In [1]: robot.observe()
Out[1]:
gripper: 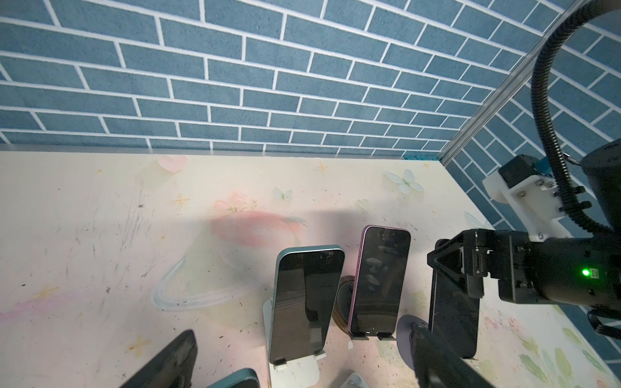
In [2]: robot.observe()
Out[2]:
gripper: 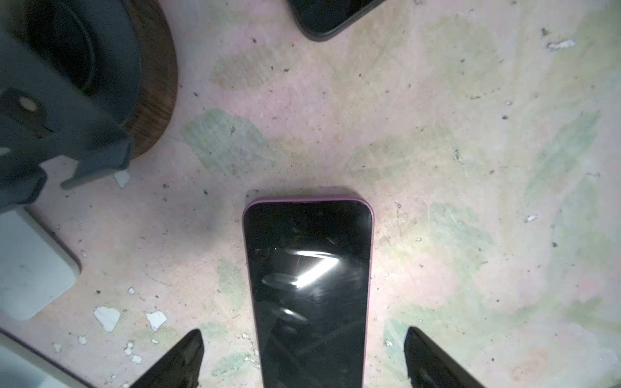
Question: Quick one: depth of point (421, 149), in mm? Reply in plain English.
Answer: Seen from the camera, point (421, 149) lies at a depth of 111 millimetres.

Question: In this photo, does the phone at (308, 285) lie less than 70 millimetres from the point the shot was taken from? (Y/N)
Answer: N.

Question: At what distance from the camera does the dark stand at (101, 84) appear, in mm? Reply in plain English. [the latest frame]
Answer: The distance between the camera and the dark stand at (101, 84) comes out to 95 millimetres.

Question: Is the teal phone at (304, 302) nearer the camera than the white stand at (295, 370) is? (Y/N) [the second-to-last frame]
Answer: Y.

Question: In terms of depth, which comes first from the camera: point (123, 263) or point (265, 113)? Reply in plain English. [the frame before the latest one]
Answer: Of point (123, 263) and point (265, 113), the shallower in depth is point (123, 263).

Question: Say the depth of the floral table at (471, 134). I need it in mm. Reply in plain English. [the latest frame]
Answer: The camera depth at the floral table at (471, 134) is 108 millimetres.

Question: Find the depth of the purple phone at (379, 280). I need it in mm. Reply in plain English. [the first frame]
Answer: Seen from the camera, the purple phone at (379, 280) lies at a depth of 295 millimetres.

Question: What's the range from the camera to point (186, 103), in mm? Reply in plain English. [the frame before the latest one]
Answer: Relative to the camera, point (186, 103) sits at a depth of 412 millimetres.

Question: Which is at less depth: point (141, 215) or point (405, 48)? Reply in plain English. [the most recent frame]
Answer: Between point (141, 215) and point (405, 48), the one more in the foreground is point (405, 48).

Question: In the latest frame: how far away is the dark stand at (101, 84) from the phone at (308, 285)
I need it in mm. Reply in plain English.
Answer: The dark stand at (101, 84) lies at a distance from the phone at (308, 285) of about 134 millimetres.

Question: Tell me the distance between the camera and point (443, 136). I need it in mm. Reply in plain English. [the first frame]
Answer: The estimated depth of point (443, 136) from the camera is 678 millimetres.

